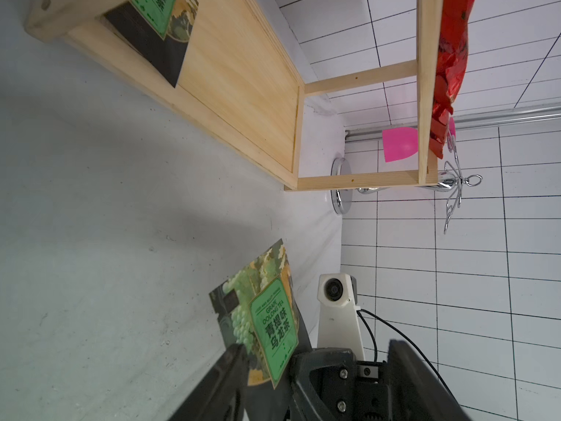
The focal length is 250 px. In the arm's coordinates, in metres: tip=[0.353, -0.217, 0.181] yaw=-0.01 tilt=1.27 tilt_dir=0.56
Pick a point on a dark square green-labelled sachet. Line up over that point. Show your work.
Dark square green-labelled sachet: pixel (271, 310)
Going straight down, the gripper lands at: (63, 307)
Error right in the picture ~ 0.047 m
Error up in the picture ~ -0.003 m
Picture right, in the arm's axes = (cos(yaw), sin(yaw)) = (cos(-0.01), sin(-0.01)) = (1.000, -0.010)
Picture up, in the arm's axes = (-sin(yaw), cos(yaw)) = (0.010, 1.000)
Move = error right * picture right + error up * picture up = 0.047 * (1.000, -0.010) + (-0.003) * (0.010, 1.000) = (0.047, -0.003) m
Goal = tip + move = (0.353, -0.217) + (0.047, -0.003) = (0.400, -0.220) m
Distance to move = sqrt(0.047**2 + (-0.003)**2) = 0.047 m
Lined up already (within 0.02 m)? 0.047 >= 0.02, so no
